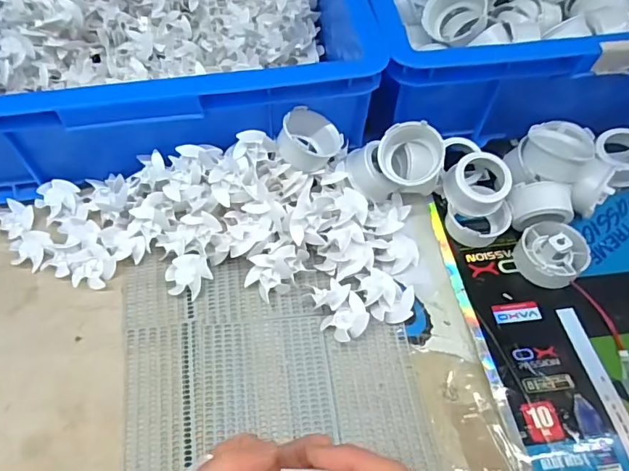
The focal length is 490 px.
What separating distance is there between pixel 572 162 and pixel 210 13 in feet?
1.32

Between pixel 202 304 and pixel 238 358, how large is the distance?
2.21 inches

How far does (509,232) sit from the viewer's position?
1.487 feet

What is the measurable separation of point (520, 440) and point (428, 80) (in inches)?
11.23

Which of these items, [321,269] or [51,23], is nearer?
[321,269]

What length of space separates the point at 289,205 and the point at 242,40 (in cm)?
20.0

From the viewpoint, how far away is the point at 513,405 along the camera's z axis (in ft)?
1.20

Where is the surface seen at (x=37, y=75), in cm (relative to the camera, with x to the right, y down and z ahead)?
(-29.0, -16.7, 49.4)

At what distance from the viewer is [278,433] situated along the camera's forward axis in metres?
0.35

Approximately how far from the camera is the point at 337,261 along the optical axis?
414 millimetres

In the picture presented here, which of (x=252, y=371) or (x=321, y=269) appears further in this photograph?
(x=321, y=269)

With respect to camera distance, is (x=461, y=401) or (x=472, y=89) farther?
(x=472, y=89)

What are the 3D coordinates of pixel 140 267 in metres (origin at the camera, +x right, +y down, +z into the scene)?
(-0.154, 0.029, 0.423)

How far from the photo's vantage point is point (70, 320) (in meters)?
0.40

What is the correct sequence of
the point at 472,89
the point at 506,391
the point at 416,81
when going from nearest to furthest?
the point at 506,391
the point at 416,81
the point at 472,89

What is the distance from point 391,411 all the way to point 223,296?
161 millimetres

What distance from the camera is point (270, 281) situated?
40.6 cm

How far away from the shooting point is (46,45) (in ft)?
1.63

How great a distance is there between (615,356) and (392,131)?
9.80 inches

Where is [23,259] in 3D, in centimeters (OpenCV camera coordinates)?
(-25.7, 2.1, 41.6)

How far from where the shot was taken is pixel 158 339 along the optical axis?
388 millimetres

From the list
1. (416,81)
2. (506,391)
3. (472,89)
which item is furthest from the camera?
(472,89)

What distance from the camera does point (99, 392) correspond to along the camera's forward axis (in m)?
0.36
